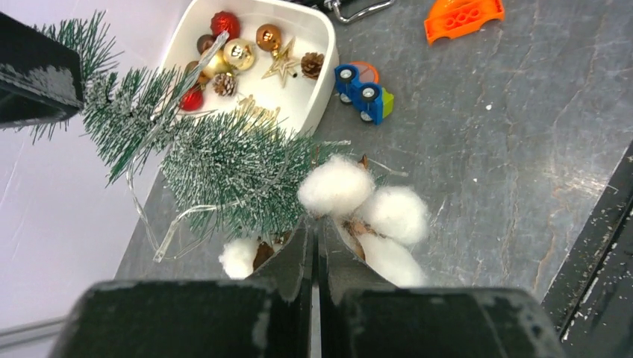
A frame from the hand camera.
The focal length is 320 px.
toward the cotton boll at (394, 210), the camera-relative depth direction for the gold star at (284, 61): closer
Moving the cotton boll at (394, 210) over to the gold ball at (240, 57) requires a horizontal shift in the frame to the left.
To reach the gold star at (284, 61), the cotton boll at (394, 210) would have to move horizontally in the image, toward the left.
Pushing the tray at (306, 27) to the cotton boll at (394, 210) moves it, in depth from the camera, closer
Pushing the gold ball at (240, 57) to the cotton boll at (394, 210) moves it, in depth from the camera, closer
